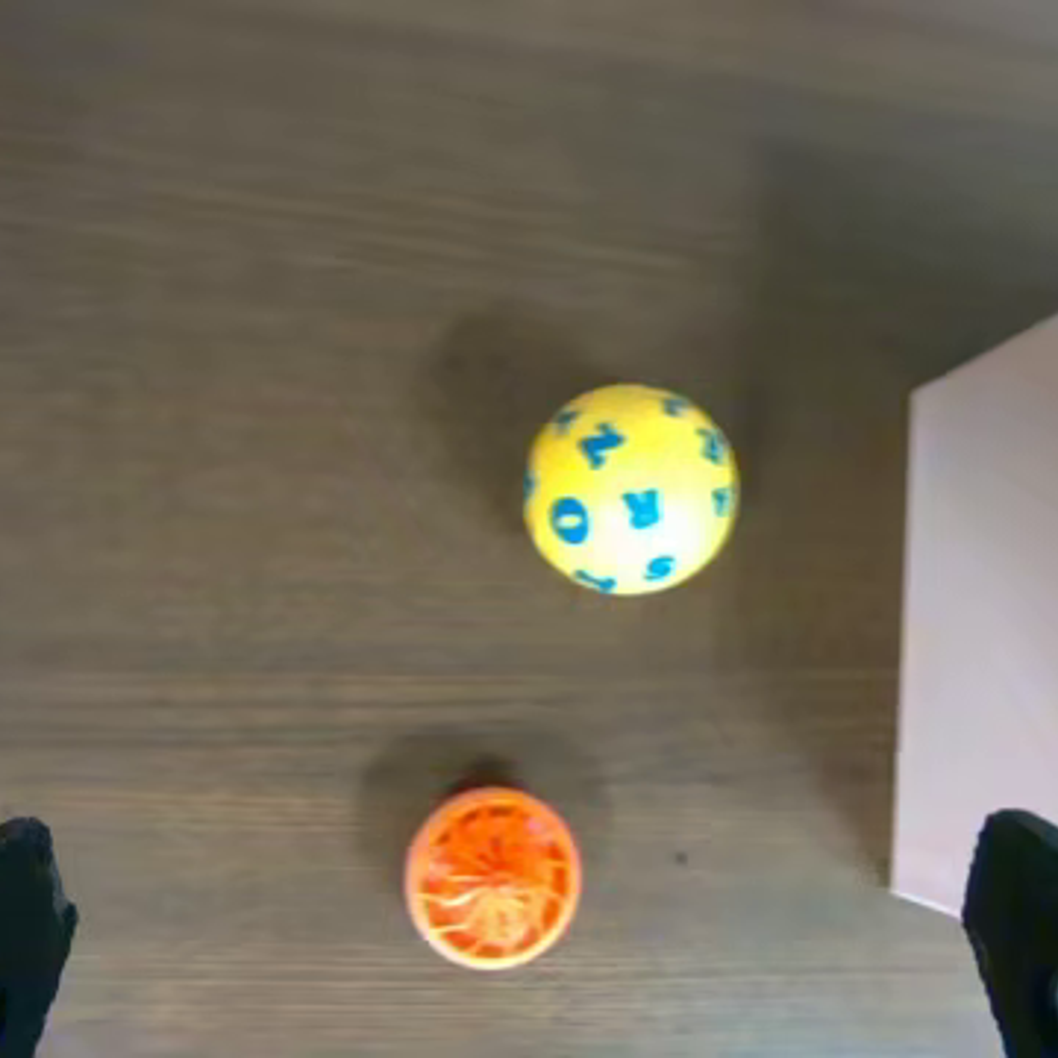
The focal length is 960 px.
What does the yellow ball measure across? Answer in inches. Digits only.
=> 2.5
